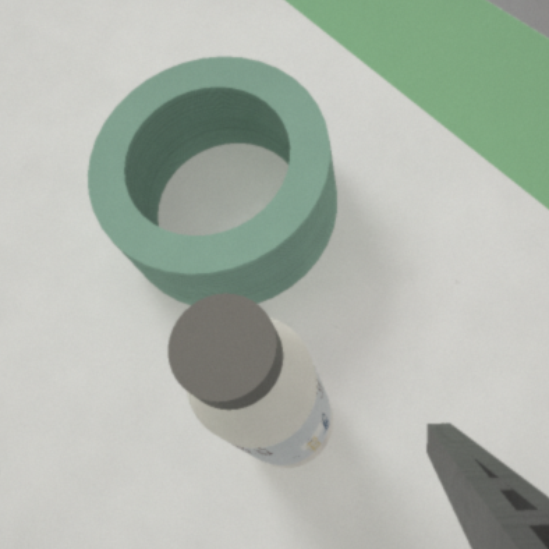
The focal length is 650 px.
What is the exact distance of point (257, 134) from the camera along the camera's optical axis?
0.335 m

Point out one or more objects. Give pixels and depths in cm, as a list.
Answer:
- bottle (251, 381): 17.1 cm

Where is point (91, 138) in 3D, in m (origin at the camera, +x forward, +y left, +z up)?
(0.365, 0.102, 0.076)

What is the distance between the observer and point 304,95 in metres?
0.295

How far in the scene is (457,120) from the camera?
1.095 ft

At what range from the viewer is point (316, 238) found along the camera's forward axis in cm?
29.9

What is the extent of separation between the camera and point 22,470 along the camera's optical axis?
0.302 m

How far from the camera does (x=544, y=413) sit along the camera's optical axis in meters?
0.276

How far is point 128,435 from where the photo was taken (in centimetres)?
30.0

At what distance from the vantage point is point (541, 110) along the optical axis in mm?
328

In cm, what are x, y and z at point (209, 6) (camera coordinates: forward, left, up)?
(38.7, 3.8, 15.8)
